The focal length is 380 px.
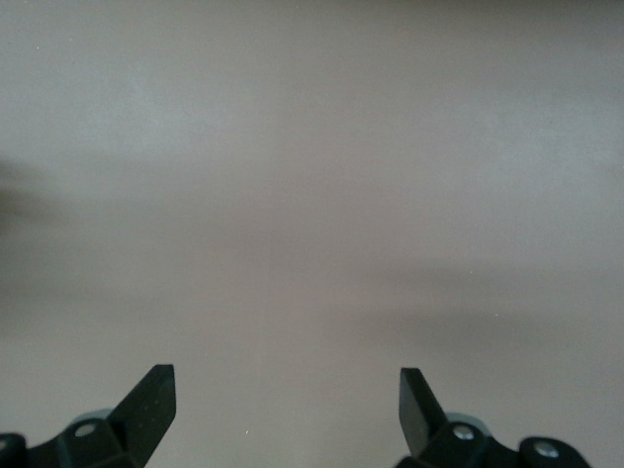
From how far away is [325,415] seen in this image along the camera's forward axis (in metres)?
0.597

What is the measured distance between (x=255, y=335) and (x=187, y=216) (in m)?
0.203

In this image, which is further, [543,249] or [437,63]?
[543,249]

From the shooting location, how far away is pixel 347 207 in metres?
0.549

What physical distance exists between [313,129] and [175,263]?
277 mm

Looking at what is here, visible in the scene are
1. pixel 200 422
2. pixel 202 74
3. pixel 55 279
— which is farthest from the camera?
pixel 200 422

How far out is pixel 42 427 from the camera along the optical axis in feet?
1.944

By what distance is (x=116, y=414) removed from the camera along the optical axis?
115 mm

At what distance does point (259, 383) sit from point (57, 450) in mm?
517

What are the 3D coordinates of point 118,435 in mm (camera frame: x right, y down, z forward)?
(-57, 60, 112)

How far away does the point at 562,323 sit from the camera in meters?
0.578

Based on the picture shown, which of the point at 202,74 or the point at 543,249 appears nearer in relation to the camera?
the point at 202,74

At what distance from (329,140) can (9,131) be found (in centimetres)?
44.2

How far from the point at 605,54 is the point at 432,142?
264mm

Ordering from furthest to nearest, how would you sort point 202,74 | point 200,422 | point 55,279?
1. point 200,422
2. point 55,279
3. point 202,74

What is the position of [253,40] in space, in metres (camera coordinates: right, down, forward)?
(-0.078, -0.261, 0.513)

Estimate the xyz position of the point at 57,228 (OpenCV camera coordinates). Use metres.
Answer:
(-0.364, -0.008, 0.547)

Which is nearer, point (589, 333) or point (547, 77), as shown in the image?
point (547, 77)

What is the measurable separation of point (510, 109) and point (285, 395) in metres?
0.536

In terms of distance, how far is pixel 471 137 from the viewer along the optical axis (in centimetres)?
53.6

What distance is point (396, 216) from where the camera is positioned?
1.810 ft

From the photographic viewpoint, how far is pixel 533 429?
1.979 feet

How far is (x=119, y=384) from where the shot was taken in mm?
585
